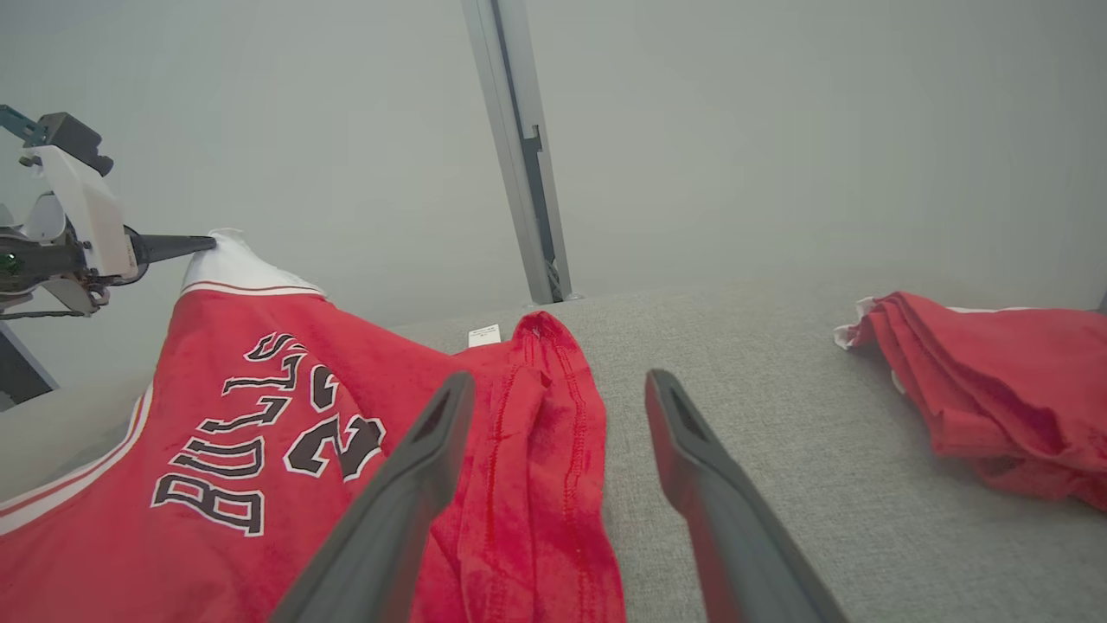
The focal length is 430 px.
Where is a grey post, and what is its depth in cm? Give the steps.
Pixel: (519, 146)
Opposite edges: (497, 154), (549, 143)
Apparent size = √((549 - 497)² + (154 - 143)²) = 53 px
Physical size ≈ 7.4 cm
Distance = focal length · physical size / apparent size = 430 · 7.4 / 53 = 60.0 cm
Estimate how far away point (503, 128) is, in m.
0.586
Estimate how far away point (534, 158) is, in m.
0.613
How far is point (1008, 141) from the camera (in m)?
0.568
